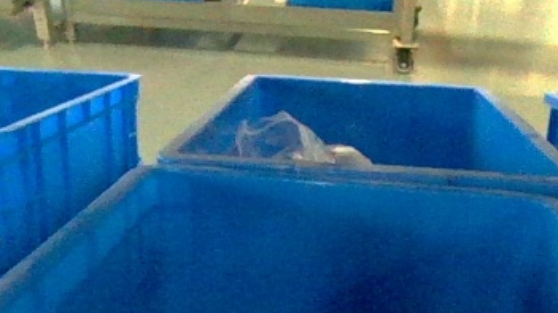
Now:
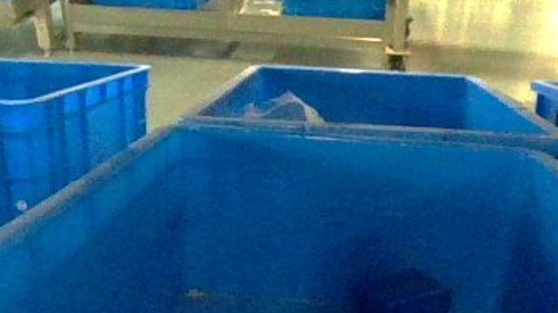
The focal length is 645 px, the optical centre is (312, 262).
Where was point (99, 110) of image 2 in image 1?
[82, 130]
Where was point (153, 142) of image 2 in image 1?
[123, 193]
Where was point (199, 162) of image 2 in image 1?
[178, 207]
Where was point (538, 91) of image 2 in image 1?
[552, 105]
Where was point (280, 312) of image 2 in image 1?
out of view
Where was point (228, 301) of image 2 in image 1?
out of view
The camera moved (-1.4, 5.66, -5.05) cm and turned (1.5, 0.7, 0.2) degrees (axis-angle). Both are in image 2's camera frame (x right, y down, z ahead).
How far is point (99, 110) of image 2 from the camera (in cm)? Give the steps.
Match in image 1: (82, 130)
Lens distortion: small
With the camera's turn undone = (82, 130) rotated by (-1.5, -0.7, -0.2) degrees = (74, 148)
Parallax in y = 148 - 110 = 38 px
Pixels from centre = 148 - 262 = -114 px
Depth = (focal length * move down - pixels from centre * move ahead) / parallax = (645 * 5.66 - (-114) * (-5.05)) / 38 = (3650.7 - 575.7) / 38 = 3075 / 38 = 80.9 cm
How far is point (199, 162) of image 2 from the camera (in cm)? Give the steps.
Match in image 1: (178, 207)
Lens distortion: small
With the camera's turn undone = (178, 207) rotated by (-1.5, -0.7, -0.2) degrees = (170, 224)
Parallax in y = 224 - 162 = 62 px
Pixels from centre = 224 - 262 = -38 px
Depth = (focal length * move down - pixels from centre * move ahead) / parallax = (645 * 5.66 - (-38) * (-5.05)) / 62 = (3650.7 - 191.9) / 62 = 3458.8 / 62 = 55.8 cm
